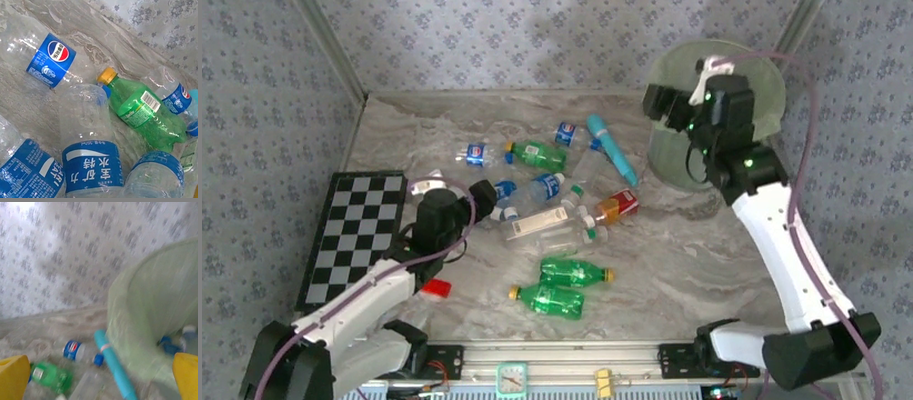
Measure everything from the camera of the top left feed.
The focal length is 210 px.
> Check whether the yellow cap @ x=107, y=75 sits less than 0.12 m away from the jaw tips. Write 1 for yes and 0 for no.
0
